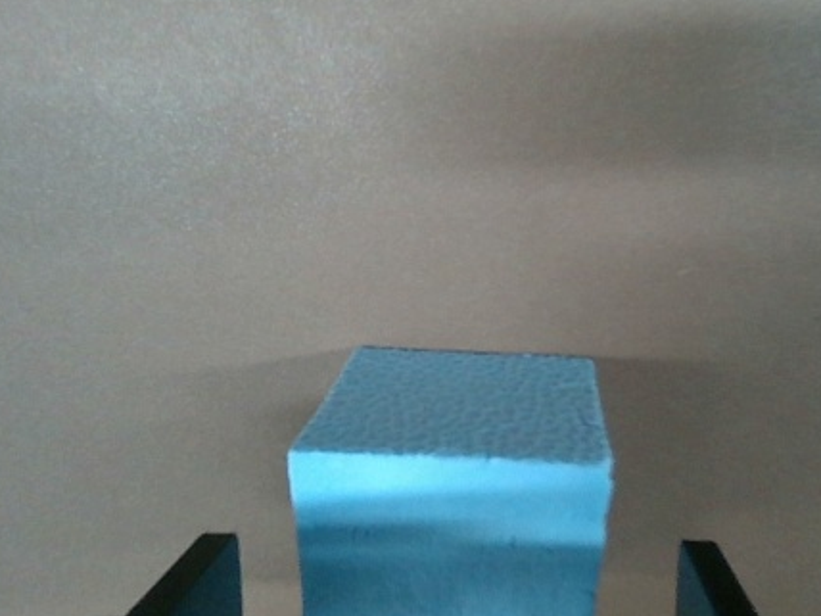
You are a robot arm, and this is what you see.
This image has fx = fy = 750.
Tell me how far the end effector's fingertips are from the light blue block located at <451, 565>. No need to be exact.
4 cm, roughly.
